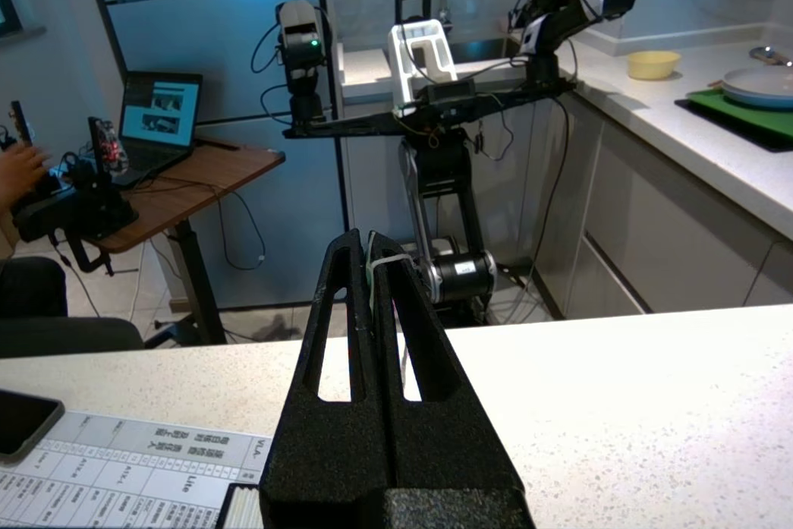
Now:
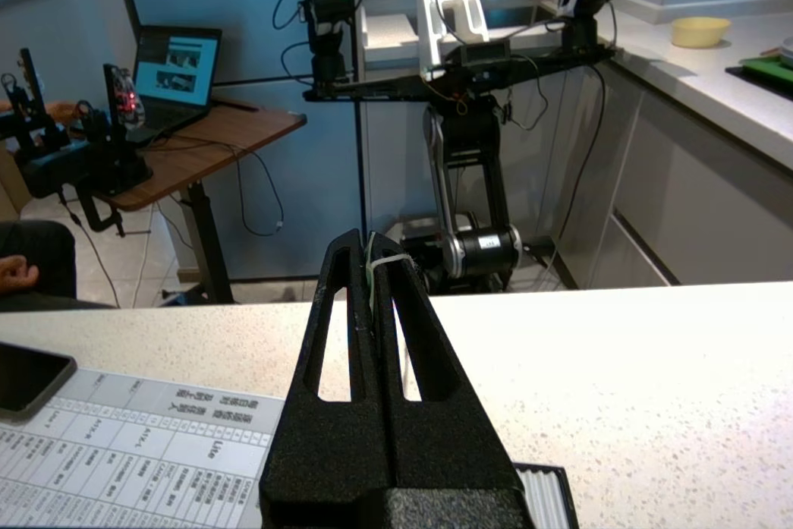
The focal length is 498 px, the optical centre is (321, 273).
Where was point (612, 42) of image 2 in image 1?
[574, 75]
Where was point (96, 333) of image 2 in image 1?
[83, 377]
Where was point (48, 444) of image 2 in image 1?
[37, 484]
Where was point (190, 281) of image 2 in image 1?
[182, 310]
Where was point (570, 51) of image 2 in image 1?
[533, 85]
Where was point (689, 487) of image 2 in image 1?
[607, 505]
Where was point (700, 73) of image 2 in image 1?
[651, 105]
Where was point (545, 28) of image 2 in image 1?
[510, 64]
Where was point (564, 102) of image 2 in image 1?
[534, 130]
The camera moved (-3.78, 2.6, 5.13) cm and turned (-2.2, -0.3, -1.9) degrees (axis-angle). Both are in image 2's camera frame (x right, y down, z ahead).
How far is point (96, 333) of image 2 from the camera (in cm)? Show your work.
Same point in image 1: (83, 377)
Lens distortion: small
With the camera's turn undone = (83, 377) rotated by (2.2, 0.3, 1.9) degrees = (85, 349)
Shift in y = 349 − 333 = 16 px
Pixels from centre = 349 − 273 = 76 px
Depth = (focal length × move down − pixels from centre × move ahead) / shift = (498 × 2.6 − 76 × 5.13) / 16 = (1294.8 − 389.88) / 16 = 904.92 / 16 = 56.6 cm
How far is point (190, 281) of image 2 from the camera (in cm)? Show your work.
Same point in image 1: (182, 310)
Lens distortion: small
With the camera's turn undone = (182, 310) rotated by (2.2, 0.3, 1.9) degrees = (184, 286)
Shift in x = 184 − 190 = -6 px, too small to triangulate
Depth by eye ≈ 205.8 cm
